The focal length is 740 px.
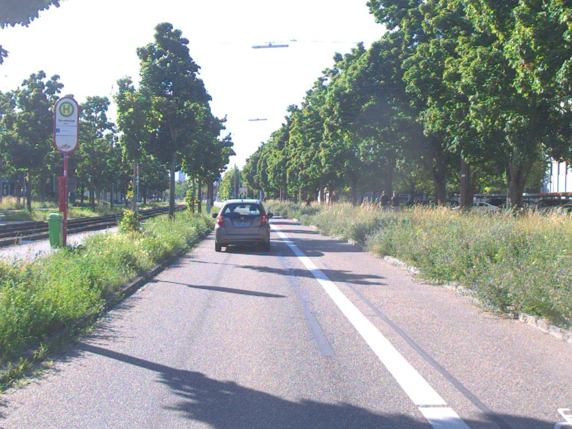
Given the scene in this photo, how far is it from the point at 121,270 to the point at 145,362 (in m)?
5.90

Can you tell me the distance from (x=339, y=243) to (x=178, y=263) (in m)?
9.47

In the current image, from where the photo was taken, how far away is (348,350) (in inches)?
305

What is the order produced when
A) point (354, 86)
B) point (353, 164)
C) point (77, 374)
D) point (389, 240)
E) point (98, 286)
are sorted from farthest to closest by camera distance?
point (353, 164) > point (354, 86) > point (389, 240) > point (98, 286) > point (77, 374)

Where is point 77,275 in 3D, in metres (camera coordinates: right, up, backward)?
(-2.89, -0.80, -10.25)

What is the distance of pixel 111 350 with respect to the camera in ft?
24.9

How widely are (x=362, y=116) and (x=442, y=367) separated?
35.1m

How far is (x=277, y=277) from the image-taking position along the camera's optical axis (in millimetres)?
15016

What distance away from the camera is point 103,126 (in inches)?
2793

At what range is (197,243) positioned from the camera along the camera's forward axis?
83.1 feet

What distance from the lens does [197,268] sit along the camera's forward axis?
661 inches

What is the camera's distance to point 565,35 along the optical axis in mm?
17212

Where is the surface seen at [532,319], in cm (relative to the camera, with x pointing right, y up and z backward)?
(313, -127, -951)

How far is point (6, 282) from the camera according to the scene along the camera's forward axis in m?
8.81

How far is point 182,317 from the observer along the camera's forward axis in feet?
31.9

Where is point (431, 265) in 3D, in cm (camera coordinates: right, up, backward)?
(272, -92, -1396)

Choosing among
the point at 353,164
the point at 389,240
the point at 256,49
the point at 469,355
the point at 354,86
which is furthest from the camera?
the point at 353,164

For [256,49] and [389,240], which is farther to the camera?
[256,49]

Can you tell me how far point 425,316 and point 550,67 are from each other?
11.3 m

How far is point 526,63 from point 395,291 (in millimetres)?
10071

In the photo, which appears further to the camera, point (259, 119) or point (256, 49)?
point (259, 119)

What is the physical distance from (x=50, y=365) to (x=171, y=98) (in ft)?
78.7

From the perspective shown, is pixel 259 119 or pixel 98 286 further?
pixel 259 119
